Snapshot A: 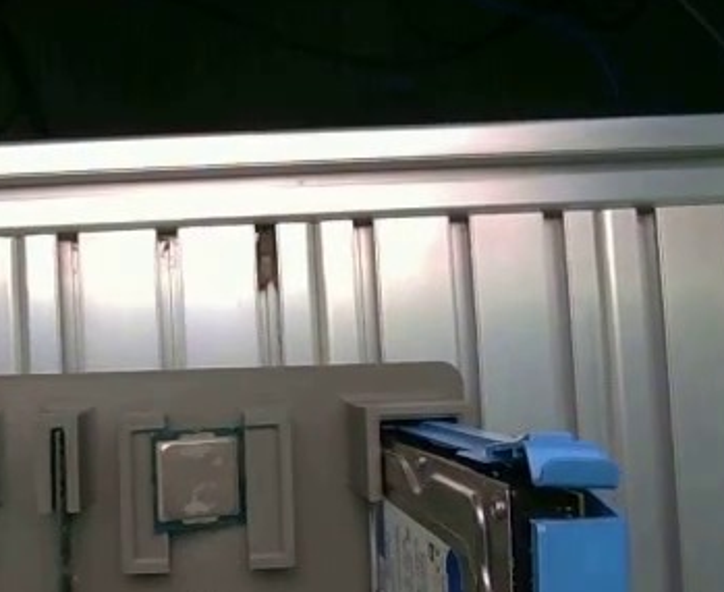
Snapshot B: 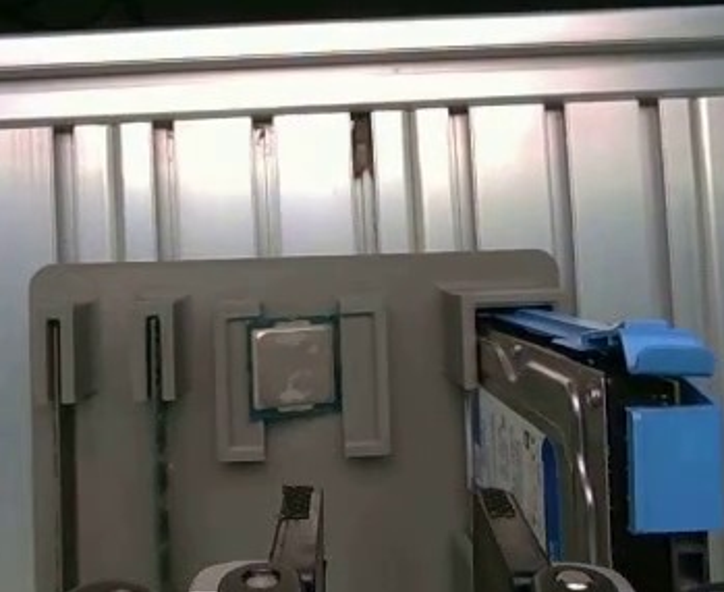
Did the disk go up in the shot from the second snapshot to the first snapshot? No.
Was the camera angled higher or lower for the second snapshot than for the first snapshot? Lower.
